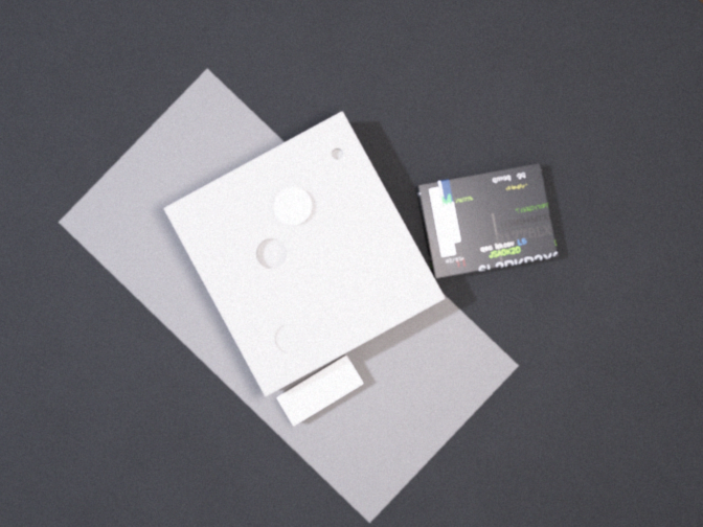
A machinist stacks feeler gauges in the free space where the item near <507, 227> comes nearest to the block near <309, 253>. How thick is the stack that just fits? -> 0.4 centimeters
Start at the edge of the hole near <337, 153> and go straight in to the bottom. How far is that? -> 0.9 centimeters
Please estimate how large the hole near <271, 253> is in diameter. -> 2.8 centimeters
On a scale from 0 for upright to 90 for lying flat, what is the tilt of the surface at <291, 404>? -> 90 degrees
